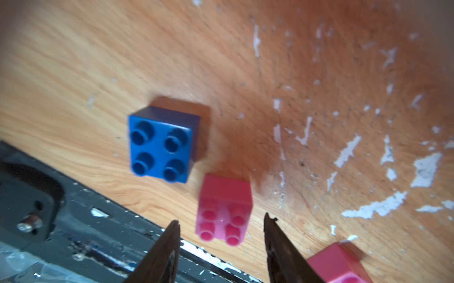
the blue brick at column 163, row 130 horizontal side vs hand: left
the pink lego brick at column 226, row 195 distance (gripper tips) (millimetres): 20
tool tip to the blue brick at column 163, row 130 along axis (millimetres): 9
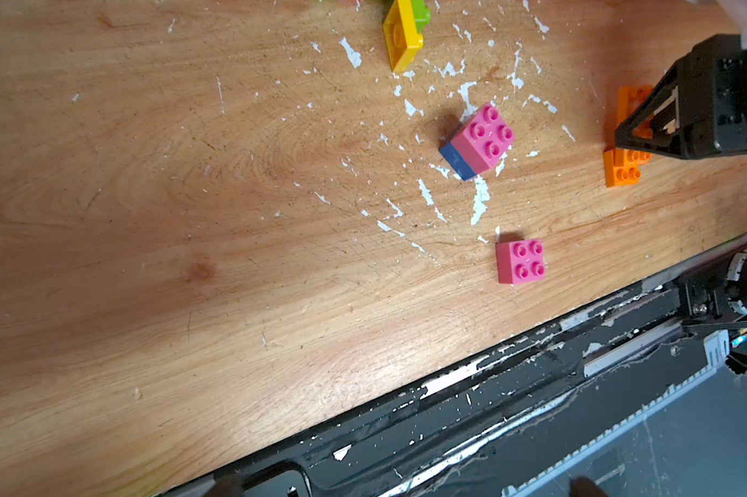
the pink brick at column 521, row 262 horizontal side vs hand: right
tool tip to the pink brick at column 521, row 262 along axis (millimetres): 205
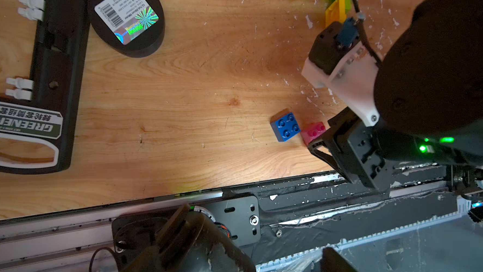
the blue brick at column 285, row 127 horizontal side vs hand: right
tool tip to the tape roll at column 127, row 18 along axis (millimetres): 199
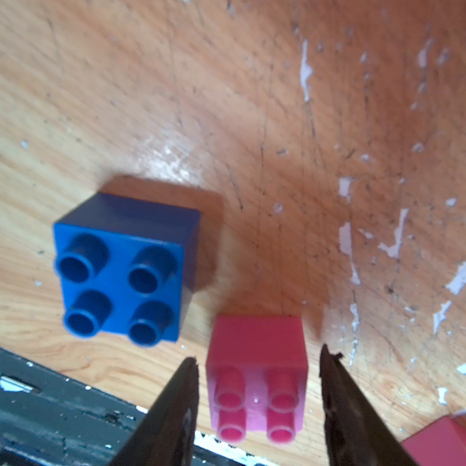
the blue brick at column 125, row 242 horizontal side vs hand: left
